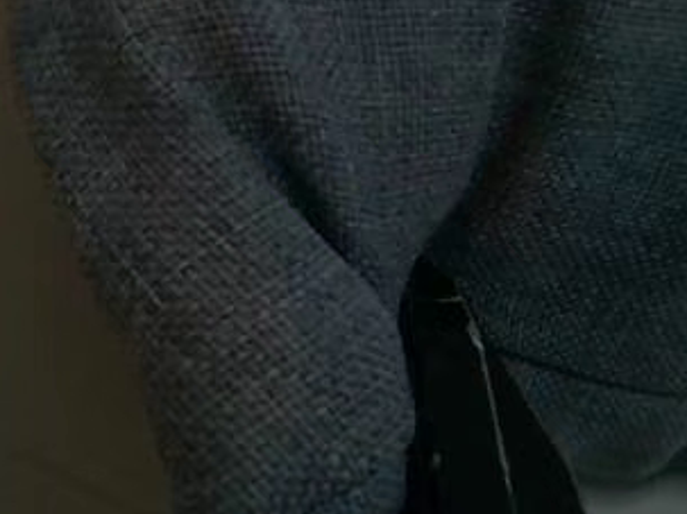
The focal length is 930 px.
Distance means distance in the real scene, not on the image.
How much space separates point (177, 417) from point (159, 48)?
0.028m

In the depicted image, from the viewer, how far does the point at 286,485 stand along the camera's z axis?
0.064 m

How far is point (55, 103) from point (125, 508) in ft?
0.387

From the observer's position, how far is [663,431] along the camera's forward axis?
4.69 inches

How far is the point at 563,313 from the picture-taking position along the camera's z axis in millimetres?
106

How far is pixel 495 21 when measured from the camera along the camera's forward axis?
0.086 metres

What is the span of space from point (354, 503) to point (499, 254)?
42 mm

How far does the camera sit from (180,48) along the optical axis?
7.1cm

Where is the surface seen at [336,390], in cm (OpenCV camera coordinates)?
(-0.1, 0.9, 6.6)

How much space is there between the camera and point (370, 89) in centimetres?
7.9

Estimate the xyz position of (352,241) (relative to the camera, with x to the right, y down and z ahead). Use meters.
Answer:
(0.001, -0.001, 0.077)

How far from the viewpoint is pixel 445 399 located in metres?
0.080

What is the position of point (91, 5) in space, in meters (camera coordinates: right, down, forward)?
(-0.021, -0.020, 0.073)

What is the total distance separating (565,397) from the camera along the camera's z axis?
11.4 centimetres

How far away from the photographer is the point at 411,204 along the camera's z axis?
3.34 inches

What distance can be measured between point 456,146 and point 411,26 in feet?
0.042
